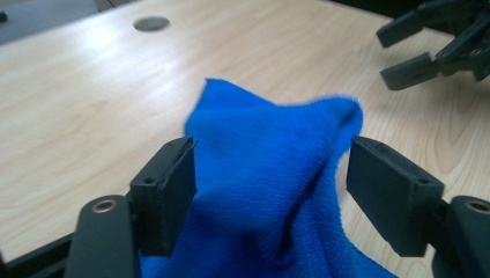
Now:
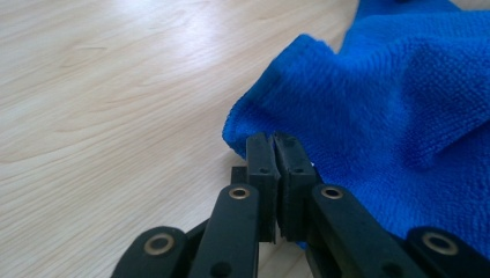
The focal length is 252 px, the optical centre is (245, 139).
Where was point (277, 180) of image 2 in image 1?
on the gripper
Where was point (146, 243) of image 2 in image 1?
on the gripper
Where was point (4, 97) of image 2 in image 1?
out of view
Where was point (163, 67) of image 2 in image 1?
[43, 182]
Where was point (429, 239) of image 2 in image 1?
on the gripper
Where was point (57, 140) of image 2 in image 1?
out of view
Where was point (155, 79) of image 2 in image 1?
[30, 197]
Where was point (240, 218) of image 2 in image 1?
on the gripper
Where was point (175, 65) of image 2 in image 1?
[55, 178]
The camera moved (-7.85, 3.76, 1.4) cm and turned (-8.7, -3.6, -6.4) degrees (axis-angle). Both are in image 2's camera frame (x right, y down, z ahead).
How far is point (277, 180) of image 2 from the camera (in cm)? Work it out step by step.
Same point in image 1: it moves with the camera, so can't triangulate
Depth: about 8.1 cm
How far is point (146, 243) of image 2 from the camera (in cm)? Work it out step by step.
Same point in image 1: it moves with the camera, so can't triangulate
Depth: about 5.8 cm
